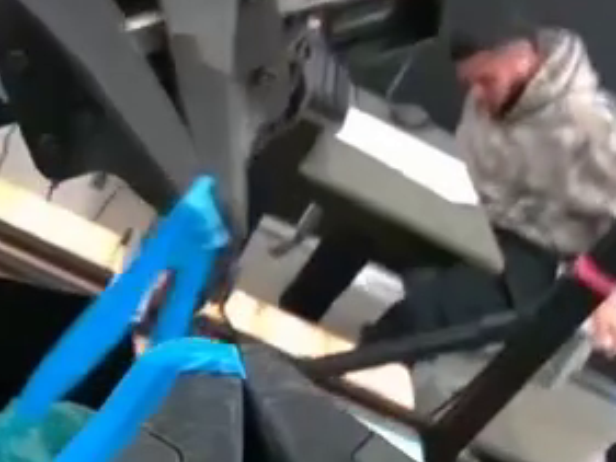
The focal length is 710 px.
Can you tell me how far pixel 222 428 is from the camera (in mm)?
74

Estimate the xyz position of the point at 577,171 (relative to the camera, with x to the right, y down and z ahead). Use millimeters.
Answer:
(638, -141, 1865)

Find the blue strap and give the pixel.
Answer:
[143, 401]

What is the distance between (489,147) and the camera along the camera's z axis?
6.400 ft

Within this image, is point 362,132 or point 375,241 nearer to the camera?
point 375,241

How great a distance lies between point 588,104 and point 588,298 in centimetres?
121.5

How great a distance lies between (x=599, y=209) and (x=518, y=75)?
1.246ft

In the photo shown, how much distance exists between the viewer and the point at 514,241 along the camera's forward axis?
1.927 meters

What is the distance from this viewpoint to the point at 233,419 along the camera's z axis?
0.077m

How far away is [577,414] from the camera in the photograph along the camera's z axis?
2947mm

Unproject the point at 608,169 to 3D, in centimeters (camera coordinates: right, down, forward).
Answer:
(70.1, -14.4, 185.0)

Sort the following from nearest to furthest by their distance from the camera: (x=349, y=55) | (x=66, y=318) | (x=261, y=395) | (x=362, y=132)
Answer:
(x=261, y=395), (x=349, y=55), (x=66, y=318), (x=362, y=132)

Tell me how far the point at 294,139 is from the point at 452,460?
52.1cm

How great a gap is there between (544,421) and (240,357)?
9.490 ft

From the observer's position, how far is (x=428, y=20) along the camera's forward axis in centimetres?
22.7

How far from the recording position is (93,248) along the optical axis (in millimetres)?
854

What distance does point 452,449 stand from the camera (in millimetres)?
880

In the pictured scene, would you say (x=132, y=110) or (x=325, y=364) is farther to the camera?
(x=325, y=364)
